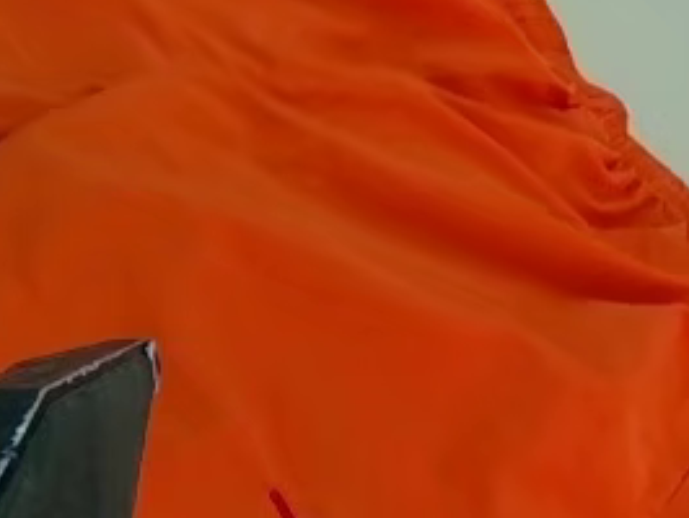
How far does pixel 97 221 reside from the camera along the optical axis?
293mm

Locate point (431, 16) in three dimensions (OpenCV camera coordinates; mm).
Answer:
(35, -96, 413)

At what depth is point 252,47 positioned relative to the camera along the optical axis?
37.6 cm

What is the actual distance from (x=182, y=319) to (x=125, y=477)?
20.0 cm

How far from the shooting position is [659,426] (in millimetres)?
334

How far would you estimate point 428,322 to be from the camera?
0.326 metres

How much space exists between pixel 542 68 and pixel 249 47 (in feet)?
0.403

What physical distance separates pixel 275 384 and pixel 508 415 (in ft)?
0.244

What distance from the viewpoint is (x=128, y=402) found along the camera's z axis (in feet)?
0.313

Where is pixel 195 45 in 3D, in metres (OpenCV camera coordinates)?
(-0.051, -0.074, 0.365)

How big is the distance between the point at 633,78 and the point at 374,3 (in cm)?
17.1

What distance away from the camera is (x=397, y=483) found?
28.5cm

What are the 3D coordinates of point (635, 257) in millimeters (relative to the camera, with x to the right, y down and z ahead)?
(108, 0, 374)

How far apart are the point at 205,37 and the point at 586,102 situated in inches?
6.36

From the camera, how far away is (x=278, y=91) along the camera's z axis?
14.39 inches

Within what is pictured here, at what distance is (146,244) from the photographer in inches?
11.73

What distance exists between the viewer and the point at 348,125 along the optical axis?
370 mm

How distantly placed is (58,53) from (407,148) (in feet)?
0.402
